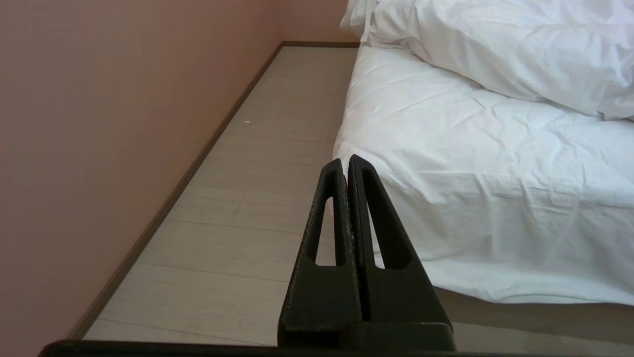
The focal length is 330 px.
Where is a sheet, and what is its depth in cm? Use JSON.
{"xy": [505, 169], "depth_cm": 54.0}
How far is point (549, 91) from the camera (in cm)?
63.1
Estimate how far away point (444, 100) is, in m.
0.680
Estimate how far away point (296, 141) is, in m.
1.622
